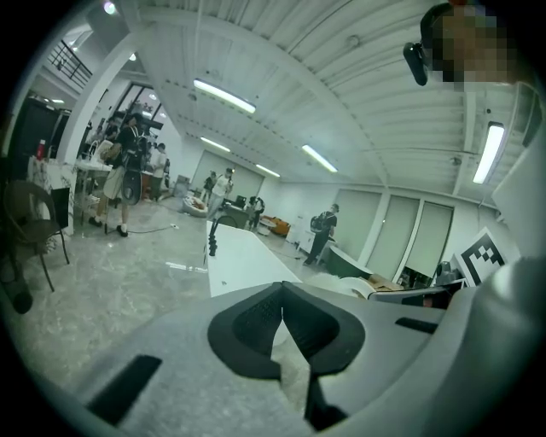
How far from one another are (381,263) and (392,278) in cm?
45.5

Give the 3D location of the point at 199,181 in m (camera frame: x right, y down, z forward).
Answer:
(-3.421, -1.660, 5.107)

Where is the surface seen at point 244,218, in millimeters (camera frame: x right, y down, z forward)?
(-719, -18, 2835)

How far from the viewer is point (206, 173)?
5.11 m

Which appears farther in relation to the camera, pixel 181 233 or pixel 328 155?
pixel 328 155

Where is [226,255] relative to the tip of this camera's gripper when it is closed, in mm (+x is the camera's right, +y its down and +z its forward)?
(-719, 469, 1621)

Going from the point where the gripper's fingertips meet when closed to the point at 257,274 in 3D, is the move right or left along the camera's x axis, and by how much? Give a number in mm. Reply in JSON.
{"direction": "left", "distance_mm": 239}

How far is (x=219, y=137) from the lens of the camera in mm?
4177

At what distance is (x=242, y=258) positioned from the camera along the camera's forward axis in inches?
71.82

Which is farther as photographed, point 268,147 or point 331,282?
point 268,147

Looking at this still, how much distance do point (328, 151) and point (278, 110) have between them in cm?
151.8

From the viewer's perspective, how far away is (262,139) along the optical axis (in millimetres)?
3518

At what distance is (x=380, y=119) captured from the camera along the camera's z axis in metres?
1.35

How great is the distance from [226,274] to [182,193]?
530.9 cm

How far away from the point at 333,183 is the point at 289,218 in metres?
2.30

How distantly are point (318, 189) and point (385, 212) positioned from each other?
100.52 inches

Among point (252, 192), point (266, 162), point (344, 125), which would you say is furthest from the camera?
point (252, 192)

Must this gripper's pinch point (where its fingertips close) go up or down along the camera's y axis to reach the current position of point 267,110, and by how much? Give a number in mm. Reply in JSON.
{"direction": "up", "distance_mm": 2294}

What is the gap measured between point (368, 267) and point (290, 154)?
395.4 cm

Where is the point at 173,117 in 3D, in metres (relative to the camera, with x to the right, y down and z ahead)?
(-3.391, -3.350, 2.915)

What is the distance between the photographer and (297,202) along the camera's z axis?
5.47 metres

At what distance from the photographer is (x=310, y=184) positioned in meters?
5.22

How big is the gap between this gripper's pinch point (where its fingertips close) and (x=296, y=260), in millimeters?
3345

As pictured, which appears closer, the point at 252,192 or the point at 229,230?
the point at 229,230

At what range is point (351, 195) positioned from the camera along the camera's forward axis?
3759 millimetres

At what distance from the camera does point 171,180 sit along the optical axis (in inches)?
187.28

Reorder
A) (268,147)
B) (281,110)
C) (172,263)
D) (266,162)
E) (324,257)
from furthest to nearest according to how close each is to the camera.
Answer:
(266,162)
(268,147)
(324,257)
(281,110)
(172,263)
